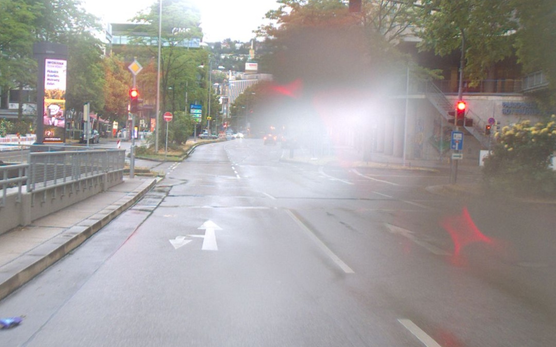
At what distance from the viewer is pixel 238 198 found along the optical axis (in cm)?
2296

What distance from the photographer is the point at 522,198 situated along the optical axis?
22.9 meters

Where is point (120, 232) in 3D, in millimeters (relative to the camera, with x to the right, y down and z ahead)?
(-2784, 985, 14553)

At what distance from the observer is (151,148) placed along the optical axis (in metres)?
59.9

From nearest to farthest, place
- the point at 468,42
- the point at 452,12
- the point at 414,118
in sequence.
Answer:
the point at 452,12, the point at 468,42, the point at 414,118

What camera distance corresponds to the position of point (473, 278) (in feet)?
34.1

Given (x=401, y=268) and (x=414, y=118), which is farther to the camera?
(x=414, y=118)

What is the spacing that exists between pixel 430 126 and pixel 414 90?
9.71 feet

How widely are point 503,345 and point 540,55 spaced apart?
2721 cm

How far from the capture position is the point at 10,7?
68884 millimetres

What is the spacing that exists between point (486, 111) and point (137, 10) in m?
28.0

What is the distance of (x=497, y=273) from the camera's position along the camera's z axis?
11.0 m

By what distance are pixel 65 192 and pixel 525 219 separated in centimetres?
1009

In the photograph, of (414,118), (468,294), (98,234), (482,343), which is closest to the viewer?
(482,343)

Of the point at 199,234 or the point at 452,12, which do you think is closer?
the point at 199,234

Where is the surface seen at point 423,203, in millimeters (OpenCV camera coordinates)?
(3961, 775, 22901)

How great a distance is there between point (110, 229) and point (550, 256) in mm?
7530

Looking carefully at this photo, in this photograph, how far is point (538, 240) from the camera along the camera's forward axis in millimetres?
14582

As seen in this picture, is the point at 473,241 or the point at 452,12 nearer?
the point at 473,241

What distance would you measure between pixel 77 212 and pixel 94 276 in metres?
6.72

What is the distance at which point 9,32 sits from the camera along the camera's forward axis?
72568 millimetres

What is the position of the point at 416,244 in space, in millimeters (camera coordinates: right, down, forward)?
(2275, 1109, 13824)

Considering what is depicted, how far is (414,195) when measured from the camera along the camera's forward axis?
26.5m
